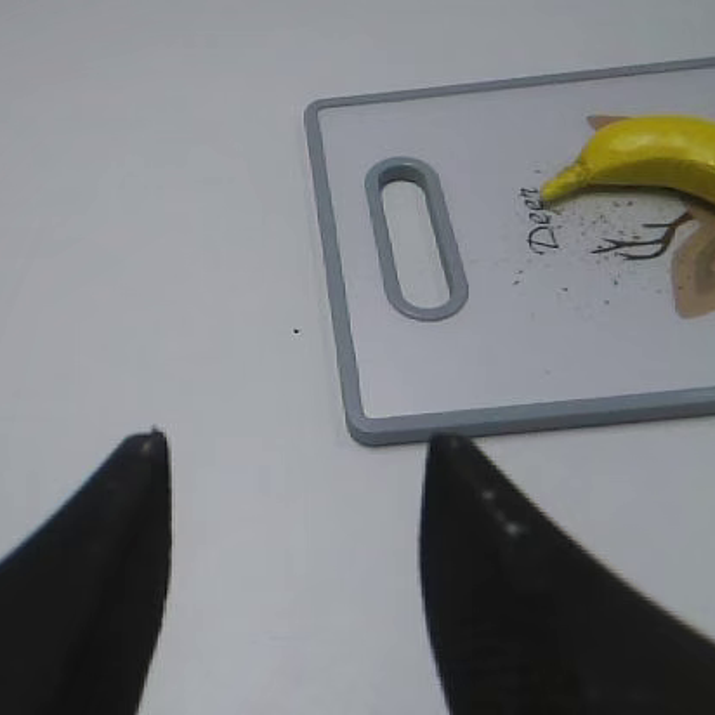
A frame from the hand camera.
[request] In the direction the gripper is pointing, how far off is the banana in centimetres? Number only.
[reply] 29.1
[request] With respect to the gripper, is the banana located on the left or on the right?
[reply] right
